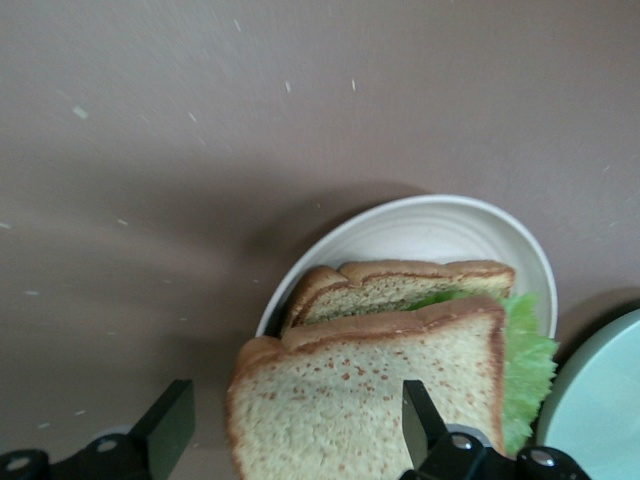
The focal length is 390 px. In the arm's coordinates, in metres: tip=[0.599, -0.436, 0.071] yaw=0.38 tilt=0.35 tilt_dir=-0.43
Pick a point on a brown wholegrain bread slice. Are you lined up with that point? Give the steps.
Brown wholegrain bread slice: pixel (314, 395)
Spot straight below the gripper: (288, 353)
Offset right in the picture ≈ 0.011 m
Offset up in the picture ≈ -0.023 m
Picture right, in the arm's axes = (cos(yaw), sin(yaw)) = (cos(0.38), sin(0.38)) = (0.929, 0.371)
Picture up, in the arm's axes = (-sin(yaw), cos(yaw)) = (-0.371, 0.929)
Move = offset right × picture right + offset up × picture up = 0.011 × (0.929, 0.371) + (-0.023) × (-0.371, 0.929) = (0.019, -0.017) m
New position = tip + move = (0.599, -0.436) + (0.019, -0.017) = (0.618, -0.453) m
Length of the move = √(0.019² + (-0.017)²) = 0.025 m
Lined up (within 0.02 m)? 0.025 ≥ 0.02, so no
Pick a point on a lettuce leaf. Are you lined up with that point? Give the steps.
Lettuce leaf: pixel (530, 367)
Spot straight below the gripper: (288, 353)
Offset right in the picture ≈ 0.153 m
Offset up in the picture ≈ -0.043 m
Picture right, in the arm's axes = (cos(yaw), sin(yaw)) = (cos(0.38), sin(0.38)) = (0.929, 0.371)
Picture up, in the arm's axes = (-sin(yaw), cos(yaw)) = (-0.371, 0.929)
Move = offset right × picture right + offset up × picture up = 0.153 × (0.929, 0.371) + (-0.043) × (-0.371, 0.929) = (0.158, 0.017) m
New position = tip + move = (0.599, -0.436) + (0.158, 0.017) = (0.757, -0.419) m
Length of the move = √(0.158² + 0.017²) = 0.159 m
Lined up (within 0.02 m)? 0.159 ≥ 0.02, so no
